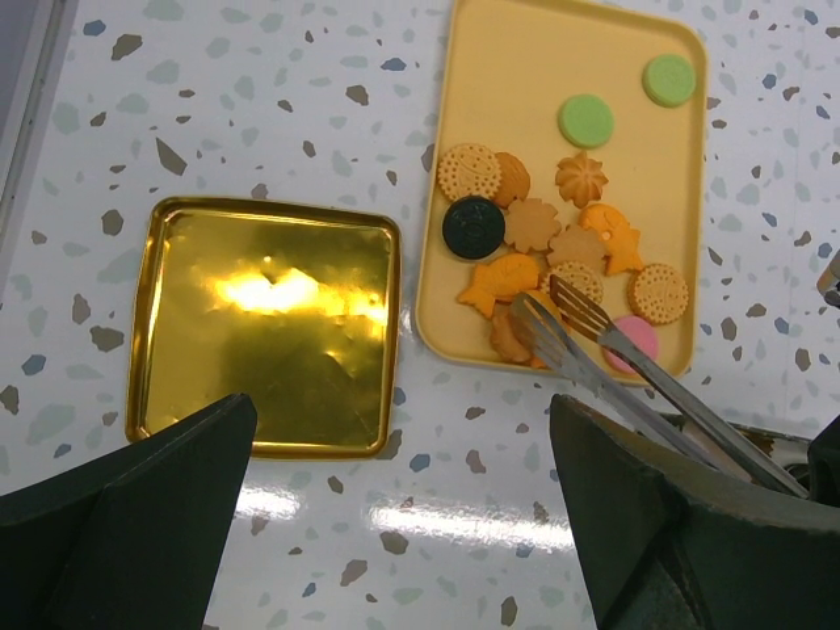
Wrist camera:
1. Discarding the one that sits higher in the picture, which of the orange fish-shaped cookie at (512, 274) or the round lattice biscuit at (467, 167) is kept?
The orange fish-shaped cookie
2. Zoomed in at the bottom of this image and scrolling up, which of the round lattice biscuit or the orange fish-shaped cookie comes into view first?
The orange fish-shaped cookie
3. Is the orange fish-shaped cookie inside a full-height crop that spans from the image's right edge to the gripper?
Yes
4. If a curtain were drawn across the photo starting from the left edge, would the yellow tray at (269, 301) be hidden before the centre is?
Yes
